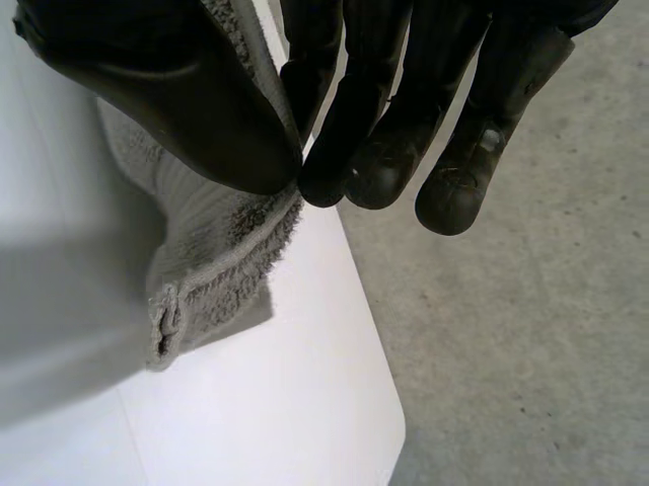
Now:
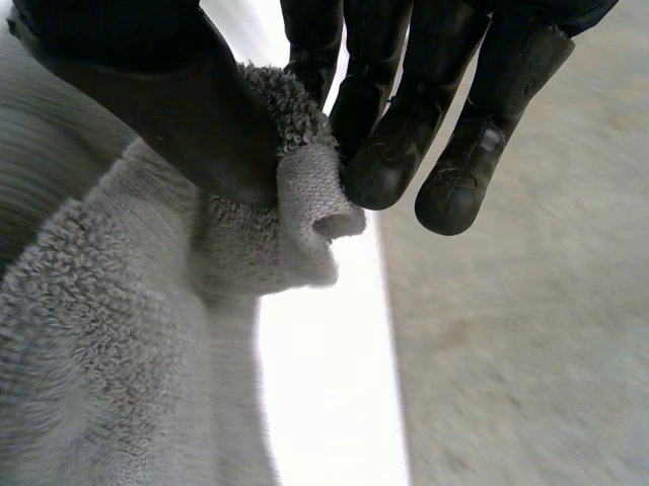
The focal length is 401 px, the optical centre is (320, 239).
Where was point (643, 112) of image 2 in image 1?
out of view
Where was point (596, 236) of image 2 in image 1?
out of view
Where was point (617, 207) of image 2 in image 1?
out of view
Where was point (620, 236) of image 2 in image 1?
out of view
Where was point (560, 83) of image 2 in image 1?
out of view
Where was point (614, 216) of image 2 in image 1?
out of view
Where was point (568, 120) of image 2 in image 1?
out of view
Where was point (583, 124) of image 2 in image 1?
out of view
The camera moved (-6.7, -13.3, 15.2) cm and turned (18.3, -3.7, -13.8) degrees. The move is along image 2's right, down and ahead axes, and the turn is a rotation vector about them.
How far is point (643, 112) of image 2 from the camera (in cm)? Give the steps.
Same point in image 1: out of view, so can't triangulate
Depth ~ 60.3 cm
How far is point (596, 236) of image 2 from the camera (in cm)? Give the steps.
Same point in image 1: out of view, so can't triangulate
Depth ~ 58.3 cm
